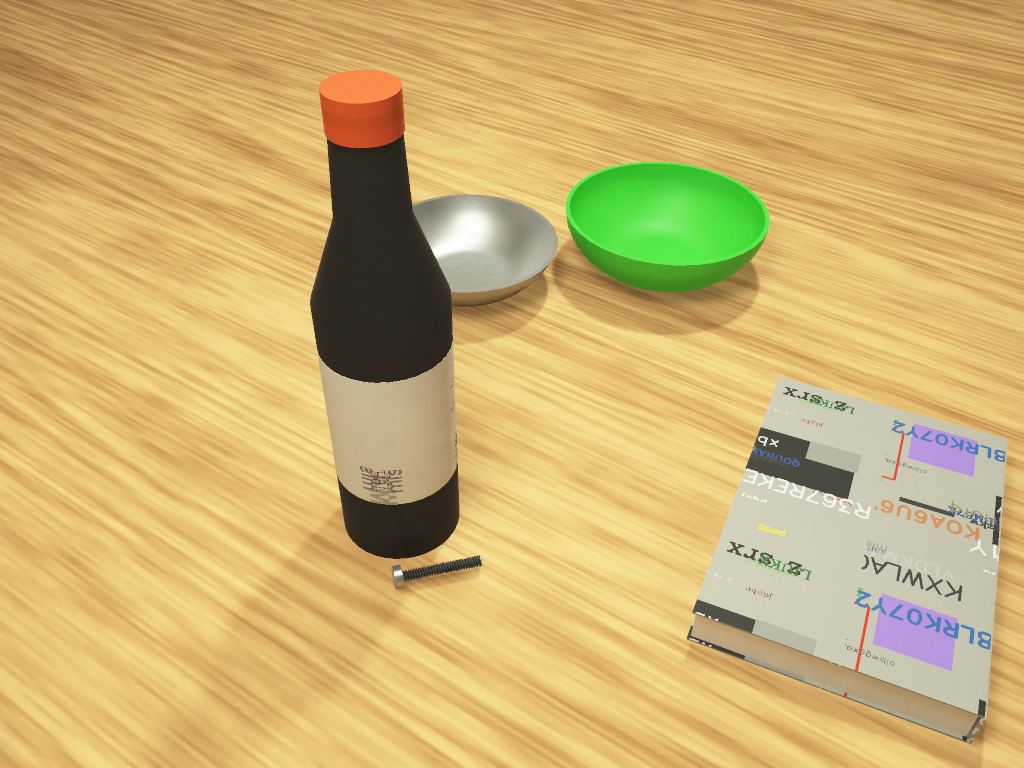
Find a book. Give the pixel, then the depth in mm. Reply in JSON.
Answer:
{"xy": [863, 557], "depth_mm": 448}

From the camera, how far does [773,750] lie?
15.59 inches

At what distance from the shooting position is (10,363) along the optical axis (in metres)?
0.584

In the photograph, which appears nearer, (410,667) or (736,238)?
(410,667)

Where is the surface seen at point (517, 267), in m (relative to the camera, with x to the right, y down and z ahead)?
(0.004, -0.081, 0.660)

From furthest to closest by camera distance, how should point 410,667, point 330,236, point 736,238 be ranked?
point 736,238, point 410,667, point 330,236

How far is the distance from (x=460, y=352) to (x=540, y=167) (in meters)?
0.253

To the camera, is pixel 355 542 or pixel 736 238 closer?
pixel 355 542

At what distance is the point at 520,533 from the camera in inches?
19.06

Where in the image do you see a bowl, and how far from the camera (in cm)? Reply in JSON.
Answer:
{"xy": [486, 245], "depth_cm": 68.0}

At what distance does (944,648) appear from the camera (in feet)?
1.345

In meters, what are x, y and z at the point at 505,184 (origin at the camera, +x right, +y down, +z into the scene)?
(-0.005, -0.161, 0.762)

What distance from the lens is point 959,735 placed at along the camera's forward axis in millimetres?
401

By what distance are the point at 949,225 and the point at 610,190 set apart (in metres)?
0.262

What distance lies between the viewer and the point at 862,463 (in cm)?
49.6

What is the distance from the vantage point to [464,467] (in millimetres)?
520

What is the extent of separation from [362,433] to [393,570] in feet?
0.249

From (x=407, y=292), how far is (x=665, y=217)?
0.371m

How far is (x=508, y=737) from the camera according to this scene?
399mm
